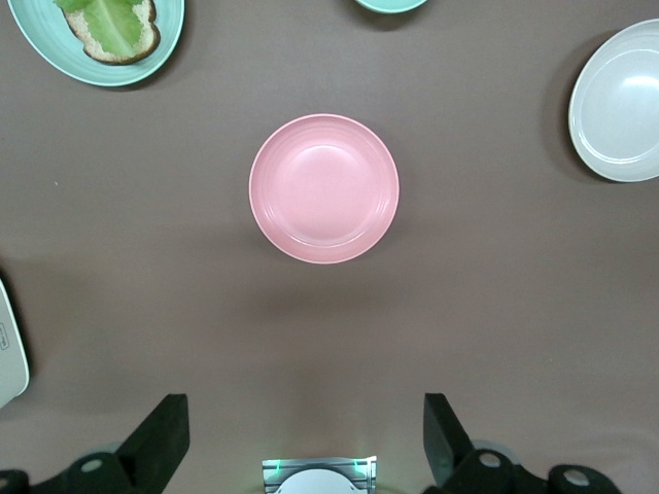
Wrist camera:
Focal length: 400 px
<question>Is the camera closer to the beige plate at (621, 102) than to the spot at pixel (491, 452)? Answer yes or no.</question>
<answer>no</answer>
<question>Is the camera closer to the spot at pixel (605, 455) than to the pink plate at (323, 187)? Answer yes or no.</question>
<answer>no</answer>
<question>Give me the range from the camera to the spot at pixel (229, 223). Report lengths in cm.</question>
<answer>56.0 cm</answer>
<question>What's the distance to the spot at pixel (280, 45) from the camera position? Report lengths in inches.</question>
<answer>19.6 in</answer>
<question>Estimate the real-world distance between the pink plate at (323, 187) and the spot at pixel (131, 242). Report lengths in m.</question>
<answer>0.284 m</answer>
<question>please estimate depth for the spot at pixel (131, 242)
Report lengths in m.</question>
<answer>0.563 m</answer>
